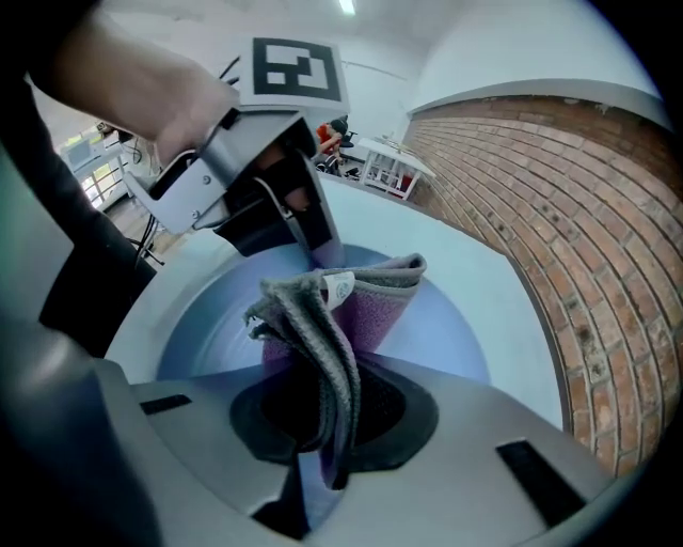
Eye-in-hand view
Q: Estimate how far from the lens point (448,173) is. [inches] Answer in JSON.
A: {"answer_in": 37.6}
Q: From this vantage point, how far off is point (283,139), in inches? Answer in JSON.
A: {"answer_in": 2.9}
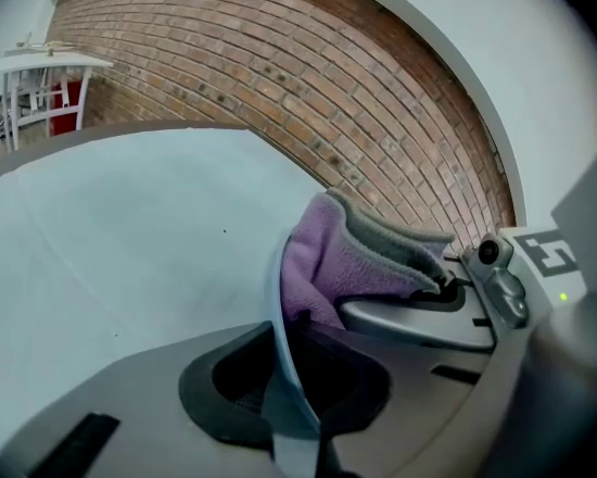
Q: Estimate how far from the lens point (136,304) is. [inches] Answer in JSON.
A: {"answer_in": 2.4}
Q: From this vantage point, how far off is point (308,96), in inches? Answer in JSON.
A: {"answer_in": 18.1}
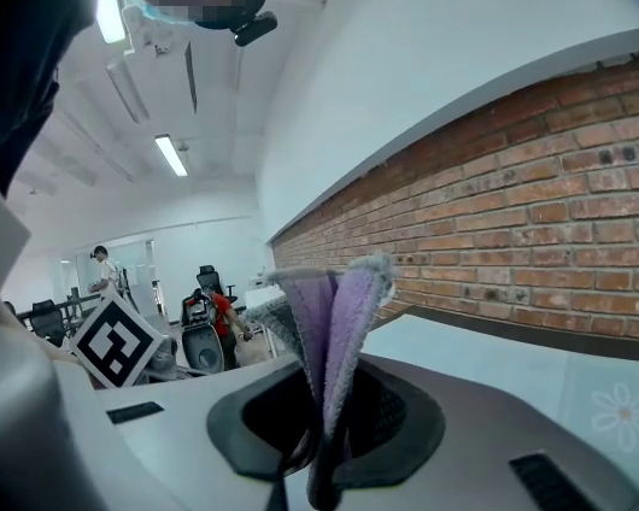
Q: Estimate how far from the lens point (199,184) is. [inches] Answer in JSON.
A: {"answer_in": 133.3}
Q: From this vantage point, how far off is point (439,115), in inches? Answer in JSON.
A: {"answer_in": 15.8}
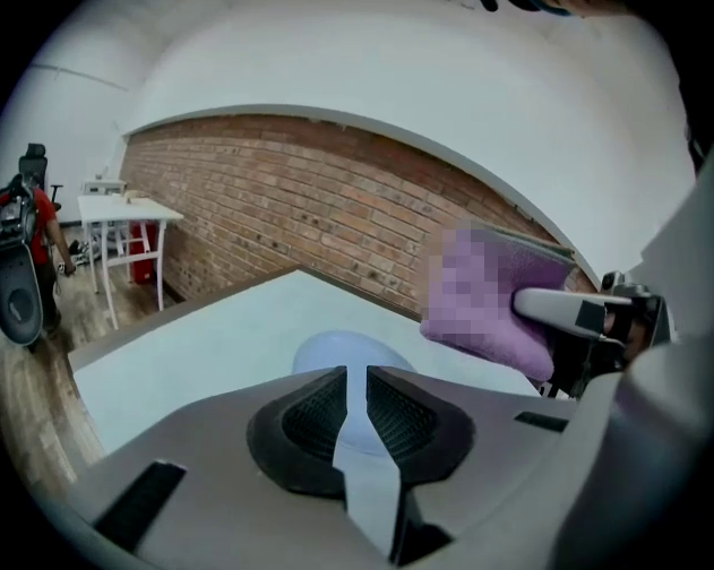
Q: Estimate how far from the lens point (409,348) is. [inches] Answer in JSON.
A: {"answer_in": 18.0}
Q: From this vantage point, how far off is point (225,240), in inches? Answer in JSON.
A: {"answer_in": 32.2}
